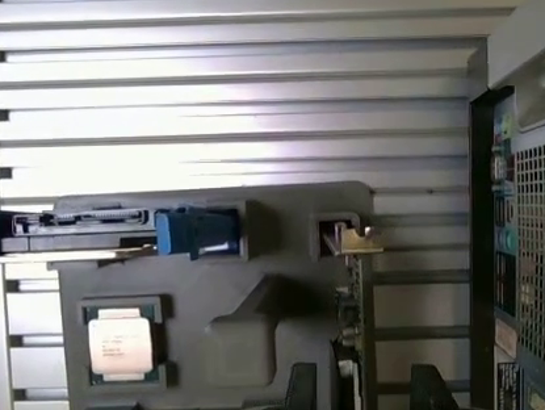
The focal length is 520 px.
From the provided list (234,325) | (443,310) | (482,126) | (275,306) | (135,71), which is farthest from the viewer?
(135,71)

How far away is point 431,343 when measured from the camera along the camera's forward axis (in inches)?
13.77

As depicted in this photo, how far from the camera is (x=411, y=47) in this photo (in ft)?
1.151

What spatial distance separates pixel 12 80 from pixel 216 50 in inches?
5.72

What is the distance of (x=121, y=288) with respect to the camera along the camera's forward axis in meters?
0.369

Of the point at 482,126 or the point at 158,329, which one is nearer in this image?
the point at 482,126

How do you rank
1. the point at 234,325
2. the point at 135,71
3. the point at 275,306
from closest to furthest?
the point at 234,325, the point at 275,306, the point at 135,71

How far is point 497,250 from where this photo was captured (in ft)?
1.056

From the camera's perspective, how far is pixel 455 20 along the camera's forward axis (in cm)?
34.6

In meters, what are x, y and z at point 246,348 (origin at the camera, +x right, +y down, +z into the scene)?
(-0.011, 0.061, 0.216)

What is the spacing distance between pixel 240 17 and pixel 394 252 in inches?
7.60

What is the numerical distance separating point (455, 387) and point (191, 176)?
23.8cm

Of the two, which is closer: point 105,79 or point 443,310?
point 443,310

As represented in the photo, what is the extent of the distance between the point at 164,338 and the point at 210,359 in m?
0.157

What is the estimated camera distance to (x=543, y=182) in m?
0.248

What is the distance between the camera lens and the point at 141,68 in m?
0.374

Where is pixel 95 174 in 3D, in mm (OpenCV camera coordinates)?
(-124, -21, 378)

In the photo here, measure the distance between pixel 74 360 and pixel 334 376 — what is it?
0.628ft

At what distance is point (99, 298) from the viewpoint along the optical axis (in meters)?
0.362

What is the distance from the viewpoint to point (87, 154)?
0.379 meters

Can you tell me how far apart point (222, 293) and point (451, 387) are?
174 millimetres

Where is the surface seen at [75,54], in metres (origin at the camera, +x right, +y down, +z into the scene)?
(-0.136, -0.104, 0.379)

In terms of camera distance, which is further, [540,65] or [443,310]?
[443,310]
